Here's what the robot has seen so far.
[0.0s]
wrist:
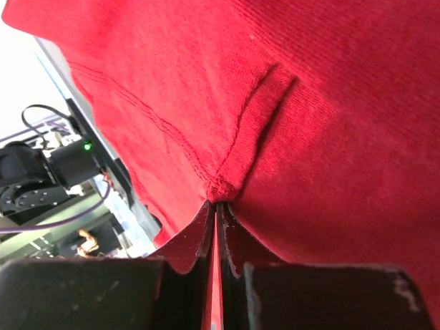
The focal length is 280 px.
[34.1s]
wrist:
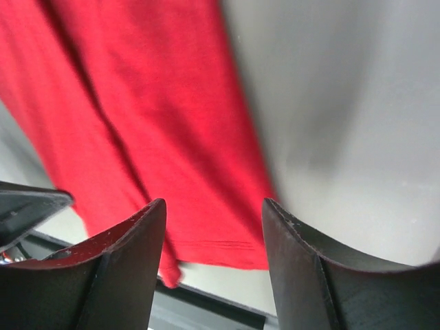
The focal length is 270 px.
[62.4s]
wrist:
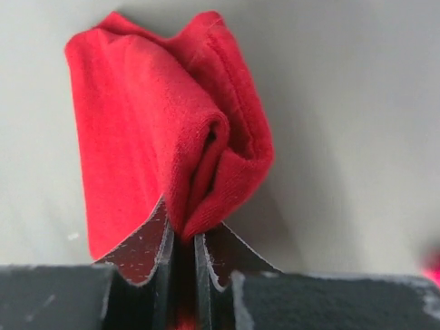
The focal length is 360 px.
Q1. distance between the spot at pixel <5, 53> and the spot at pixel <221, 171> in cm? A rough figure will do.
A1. About 32 cm.

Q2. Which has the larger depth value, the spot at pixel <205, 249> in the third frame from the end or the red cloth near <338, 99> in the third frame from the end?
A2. The spot at pixel <205, 249> in the third frame from the end.

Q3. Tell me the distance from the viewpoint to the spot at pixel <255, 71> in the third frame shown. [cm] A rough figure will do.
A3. About 23 cm.

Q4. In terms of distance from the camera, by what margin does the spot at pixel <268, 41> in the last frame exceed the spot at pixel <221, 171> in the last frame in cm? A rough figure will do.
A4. About 12 cm.

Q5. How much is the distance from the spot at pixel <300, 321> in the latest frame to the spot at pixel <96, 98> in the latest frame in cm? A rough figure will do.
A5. About 25 cm.

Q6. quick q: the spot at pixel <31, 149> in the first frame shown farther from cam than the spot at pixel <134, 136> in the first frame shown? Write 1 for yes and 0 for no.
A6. 1

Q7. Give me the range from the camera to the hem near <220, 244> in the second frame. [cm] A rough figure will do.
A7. About 23 cm.

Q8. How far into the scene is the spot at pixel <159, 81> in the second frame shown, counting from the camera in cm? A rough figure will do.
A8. About 17 cm.

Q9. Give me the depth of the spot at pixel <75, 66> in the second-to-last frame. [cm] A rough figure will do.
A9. About 19 cm.

